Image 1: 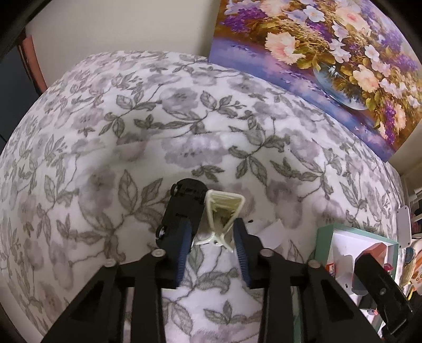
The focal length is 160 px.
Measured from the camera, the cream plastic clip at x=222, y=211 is 15.2 cm away.
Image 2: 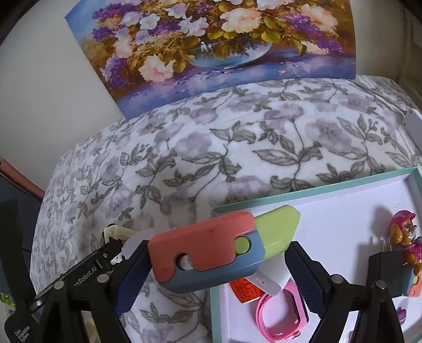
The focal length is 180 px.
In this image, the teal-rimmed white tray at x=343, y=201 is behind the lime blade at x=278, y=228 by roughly 6.0 cm.
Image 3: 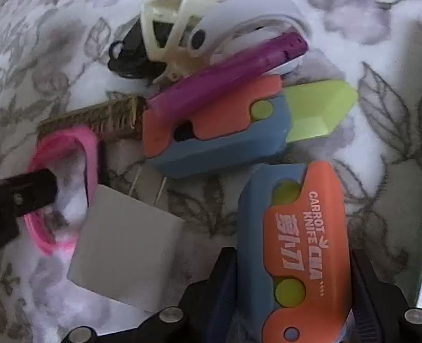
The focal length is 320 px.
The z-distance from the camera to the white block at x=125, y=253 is 12.3 cm.
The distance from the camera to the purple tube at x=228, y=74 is 13.6 cm.
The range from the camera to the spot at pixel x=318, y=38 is 16.3 cm.
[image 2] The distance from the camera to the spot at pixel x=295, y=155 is 21.4 cm.
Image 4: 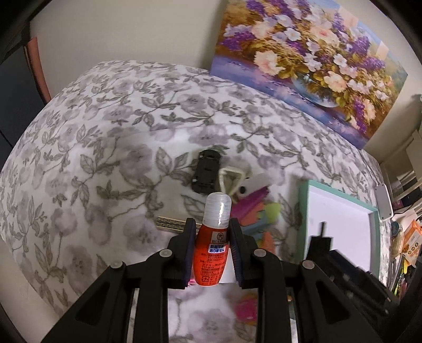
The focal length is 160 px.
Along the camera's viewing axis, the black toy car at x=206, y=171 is 22.4 cm out.
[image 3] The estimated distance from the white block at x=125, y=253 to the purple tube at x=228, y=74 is 8.8 cm.
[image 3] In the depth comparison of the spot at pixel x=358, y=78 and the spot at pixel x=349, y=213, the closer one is the spot at pixel x=349, y=213.
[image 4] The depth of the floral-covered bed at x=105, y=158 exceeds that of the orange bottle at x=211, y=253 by 12.5 cm.
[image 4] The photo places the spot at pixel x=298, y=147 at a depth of 31.4 cm.
